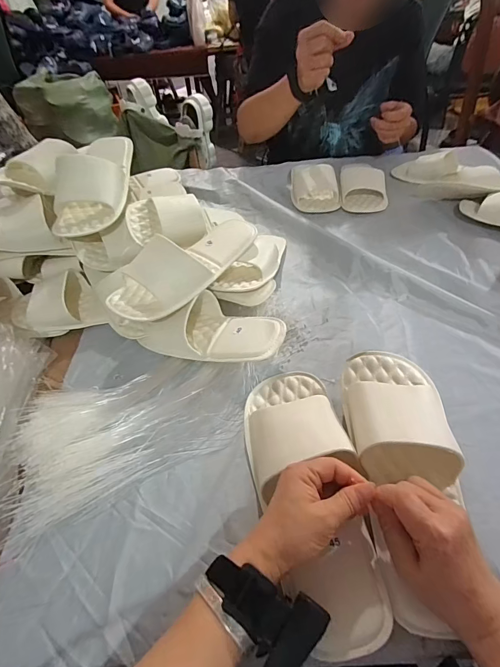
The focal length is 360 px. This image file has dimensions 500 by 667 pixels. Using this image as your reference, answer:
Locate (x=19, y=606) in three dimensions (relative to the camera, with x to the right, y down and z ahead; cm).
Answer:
(-22.0, 26.0, 34.6)

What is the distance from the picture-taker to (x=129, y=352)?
538 millimetres

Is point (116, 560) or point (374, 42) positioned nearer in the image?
point (116, 560)

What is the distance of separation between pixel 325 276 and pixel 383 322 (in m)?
0.13

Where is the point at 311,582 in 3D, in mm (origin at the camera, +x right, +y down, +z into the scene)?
(55, 222, 322)

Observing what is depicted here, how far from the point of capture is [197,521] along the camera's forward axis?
0.38 m

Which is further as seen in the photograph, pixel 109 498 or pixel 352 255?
pixel 352 255

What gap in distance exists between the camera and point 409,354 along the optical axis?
50.5 cm

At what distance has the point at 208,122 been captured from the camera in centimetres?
122.3

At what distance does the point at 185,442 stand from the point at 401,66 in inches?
41.18

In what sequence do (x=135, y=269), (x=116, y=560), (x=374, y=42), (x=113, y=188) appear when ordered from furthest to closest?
(x=374, y=42), (x=113, y=188), (x=135, y=269), (x=116, y=560)

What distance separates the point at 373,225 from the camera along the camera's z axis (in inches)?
28.70

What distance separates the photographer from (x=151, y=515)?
388 mm

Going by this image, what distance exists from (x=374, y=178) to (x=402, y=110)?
0.16 meters

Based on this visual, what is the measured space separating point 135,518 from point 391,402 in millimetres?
305

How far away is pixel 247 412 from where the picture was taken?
0.44 m

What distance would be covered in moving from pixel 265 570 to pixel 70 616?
203mm

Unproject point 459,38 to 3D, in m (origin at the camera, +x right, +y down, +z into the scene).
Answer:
(1.075, -1.508, 1.853)

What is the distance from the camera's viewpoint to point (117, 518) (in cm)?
38.8

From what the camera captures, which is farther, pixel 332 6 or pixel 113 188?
pixel 332 6

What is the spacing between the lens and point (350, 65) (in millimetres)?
881

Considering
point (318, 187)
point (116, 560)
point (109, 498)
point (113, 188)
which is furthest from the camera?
point (318, 187)

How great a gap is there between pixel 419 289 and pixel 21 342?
615 mm
